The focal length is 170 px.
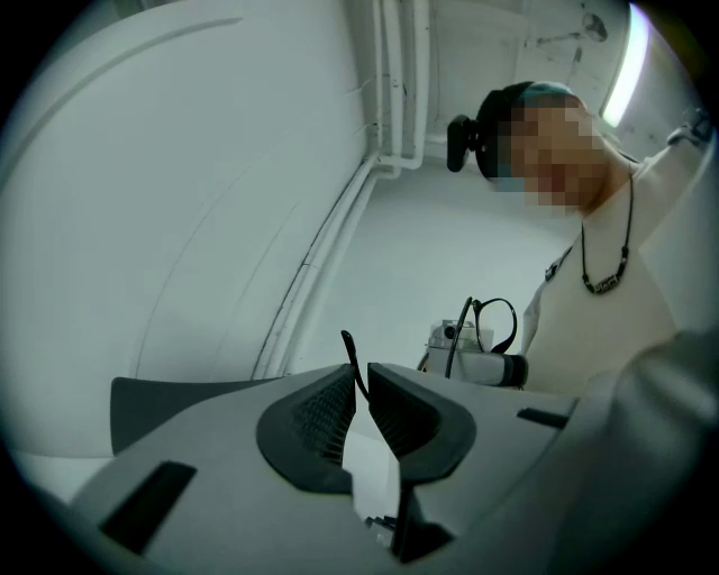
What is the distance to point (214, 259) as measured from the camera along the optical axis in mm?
415

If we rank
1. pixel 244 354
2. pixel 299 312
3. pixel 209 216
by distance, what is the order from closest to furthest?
pixel 209 216 < pixel 244 354 < pixel 299 312

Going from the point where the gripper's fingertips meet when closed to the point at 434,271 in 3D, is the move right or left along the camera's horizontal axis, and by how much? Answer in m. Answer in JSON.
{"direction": "right", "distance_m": 0.435}

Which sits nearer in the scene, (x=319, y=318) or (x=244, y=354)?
(x=244, y=354)

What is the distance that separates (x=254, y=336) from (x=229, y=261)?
34.3cm

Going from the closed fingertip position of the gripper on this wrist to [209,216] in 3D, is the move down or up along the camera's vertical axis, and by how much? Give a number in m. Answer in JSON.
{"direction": "up", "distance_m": 0.244}

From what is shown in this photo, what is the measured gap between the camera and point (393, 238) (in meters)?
1.117

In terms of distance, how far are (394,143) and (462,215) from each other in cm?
76.7

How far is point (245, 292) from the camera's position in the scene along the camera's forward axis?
1.835ft

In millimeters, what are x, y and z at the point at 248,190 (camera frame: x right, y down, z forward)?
(-374, -312, 462)

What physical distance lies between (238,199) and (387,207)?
3.462ft

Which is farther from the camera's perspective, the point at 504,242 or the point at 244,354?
the point at 504,242

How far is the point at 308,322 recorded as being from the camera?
0.878 metres

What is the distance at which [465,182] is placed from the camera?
1.232m

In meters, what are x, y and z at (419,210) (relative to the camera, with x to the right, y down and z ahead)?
(0.442, -0.553, 1.182)

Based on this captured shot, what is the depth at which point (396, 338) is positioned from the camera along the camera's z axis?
0.859 meters

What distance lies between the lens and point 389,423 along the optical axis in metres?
0.080

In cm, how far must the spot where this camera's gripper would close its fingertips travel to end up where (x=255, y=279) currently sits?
64.6

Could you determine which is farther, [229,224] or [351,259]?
[351,259]

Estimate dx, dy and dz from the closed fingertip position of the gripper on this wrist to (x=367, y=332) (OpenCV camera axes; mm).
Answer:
(29, 215, 783)

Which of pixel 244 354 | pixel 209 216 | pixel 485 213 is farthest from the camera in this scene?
pixel 485 213

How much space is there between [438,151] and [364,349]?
1806 millimetres

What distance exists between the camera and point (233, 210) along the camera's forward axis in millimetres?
432

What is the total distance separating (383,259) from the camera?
1.063 metres

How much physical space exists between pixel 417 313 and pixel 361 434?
2.233ft

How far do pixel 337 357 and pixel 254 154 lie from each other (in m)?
0.961

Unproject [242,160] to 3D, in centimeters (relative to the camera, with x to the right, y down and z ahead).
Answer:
(-37.2, -38.8, 39.4)
